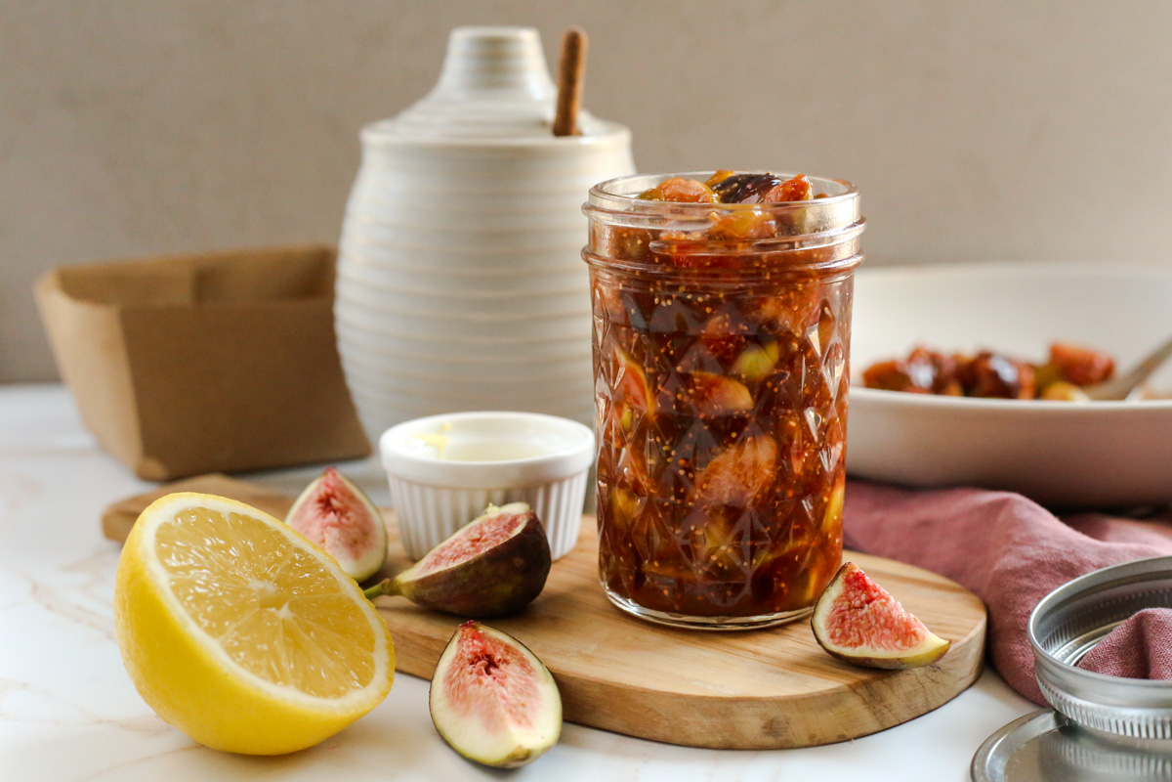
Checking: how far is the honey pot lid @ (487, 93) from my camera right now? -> 24 inches
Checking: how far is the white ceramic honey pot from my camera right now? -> 24 inches
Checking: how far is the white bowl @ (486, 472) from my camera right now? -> 21 inches
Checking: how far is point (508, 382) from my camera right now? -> 24 inches
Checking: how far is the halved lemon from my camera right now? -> 18 inches
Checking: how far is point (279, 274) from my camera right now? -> 30 inches
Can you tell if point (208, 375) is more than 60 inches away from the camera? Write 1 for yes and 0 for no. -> 0
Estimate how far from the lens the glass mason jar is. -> 19 inches
